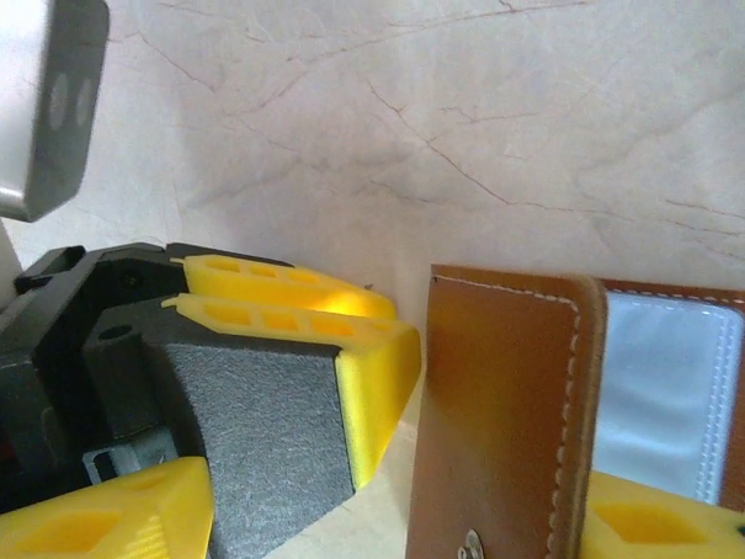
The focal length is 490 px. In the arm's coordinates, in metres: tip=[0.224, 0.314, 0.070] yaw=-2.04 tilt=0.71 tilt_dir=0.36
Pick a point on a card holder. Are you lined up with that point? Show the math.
Card holder: pixel (499, 406)
Going straight down, the gripper lands at: (378, 464)
Offset right in the image ≈ 0.029 m
Offset up in the image ≈ 0.018 m
Image right, in the arm's axes = (cos(yaw), sin(yaw)) = (cos(-2.04), sin(-2.04)) = (-0.452, -0.892)
Image up, in the arm's axes = (-sin(yaw), cos(yaw)) = (0.892, -0.452)
Move = offset right · image right + offset up · image up = 0.029 · (-0.452, -0.892) + 0.018 · (0.892, -0.452) = (0.003, -0.034) m
Goal = tip + move = (0.224, 0.314) + (0.003, -0.034) = (0.227, 0.280) m
Length of the move = √(0.003² + (-0.034)²) = 0.034 m
Lined up (within 0.02 m)? 0.034 ≥ 0.02, so no
